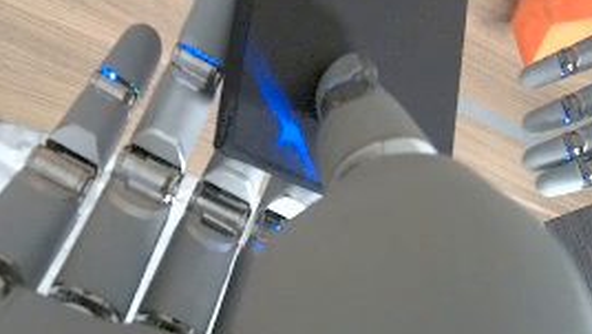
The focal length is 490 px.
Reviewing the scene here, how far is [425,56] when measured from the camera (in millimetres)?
176

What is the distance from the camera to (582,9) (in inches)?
15.34

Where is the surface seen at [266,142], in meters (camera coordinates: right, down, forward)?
(-0.008, -0.005, 0.113)

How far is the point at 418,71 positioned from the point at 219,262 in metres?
0.10

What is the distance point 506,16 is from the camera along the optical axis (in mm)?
454

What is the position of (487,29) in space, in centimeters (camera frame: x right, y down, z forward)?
(16.3, -10.9, 46.6)

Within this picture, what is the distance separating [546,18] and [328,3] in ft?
1.03

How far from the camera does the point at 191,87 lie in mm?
118

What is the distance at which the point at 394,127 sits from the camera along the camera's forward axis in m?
0.10

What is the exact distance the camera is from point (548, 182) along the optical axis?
311 mm

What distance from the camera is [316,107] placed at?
0.12 m

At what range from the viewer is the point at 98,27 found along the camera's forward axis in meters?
0.41

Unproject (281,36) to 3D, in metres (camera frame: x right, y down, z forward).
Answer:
(-0.004, -0.029, 0.122)

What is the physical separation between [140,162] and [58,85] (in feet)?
1.36

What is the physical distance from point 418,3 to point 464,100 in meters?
0.40

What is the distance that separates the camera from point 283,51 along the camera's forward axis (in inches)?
4.81
